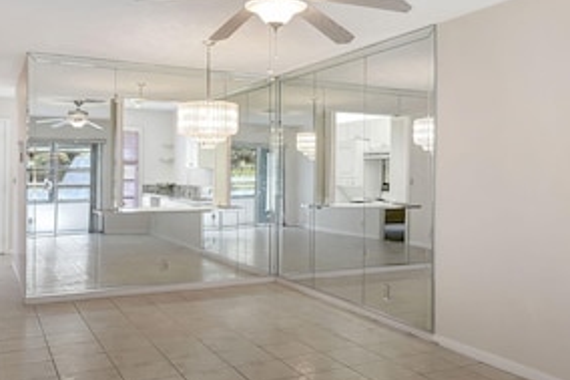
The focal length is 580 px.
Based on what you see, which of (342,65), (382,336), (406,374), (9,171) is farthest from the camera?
(9,171)

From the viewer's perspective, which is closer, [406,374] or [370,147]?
[406,374]

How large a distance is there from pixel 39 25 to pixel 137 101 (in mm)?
1740

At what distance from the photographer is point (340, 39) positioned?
126 inches

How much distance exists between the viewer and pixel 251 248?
7035 millimetres

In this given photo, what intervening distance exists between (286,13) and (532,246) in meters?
2.18

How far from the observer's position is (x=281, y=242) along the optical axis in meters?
6.86

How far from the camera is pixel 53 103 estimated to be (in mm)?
5961

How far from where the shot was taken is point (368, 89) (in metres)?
5.31

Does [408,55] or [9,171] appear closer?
[408,55]

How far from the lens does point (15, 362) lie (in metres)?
4.05

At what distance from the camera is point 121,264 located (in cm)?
704

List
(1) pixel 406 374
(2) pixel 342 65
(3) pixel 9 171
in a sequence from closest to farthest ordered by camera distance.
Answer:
(1) pixel 406 374, (2) pixel 342 65, (3) pixel 9 171

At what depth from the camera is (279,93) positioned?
22.3 ft

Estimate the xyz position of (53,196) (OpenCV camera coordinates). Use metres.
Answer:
(-3.03, 0.06, 7.69)

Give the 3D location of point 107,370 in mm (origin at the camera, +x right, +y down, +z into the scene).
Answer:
(-1146, 1159, 3881)

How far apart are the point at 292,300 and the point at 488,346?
2.32 m

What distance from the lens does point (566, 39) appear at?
336 centimetres

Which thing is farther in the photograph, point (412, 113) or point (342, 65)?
point (342, 65)

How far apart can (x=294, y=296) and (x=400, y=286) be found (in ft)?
4.61

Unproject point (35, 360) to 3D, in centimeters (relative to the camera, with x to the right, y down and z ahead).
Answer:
(-170, 115, 409)

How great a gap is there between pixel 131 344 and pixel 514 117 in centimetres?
319

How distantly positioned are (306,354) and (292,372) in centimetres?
38
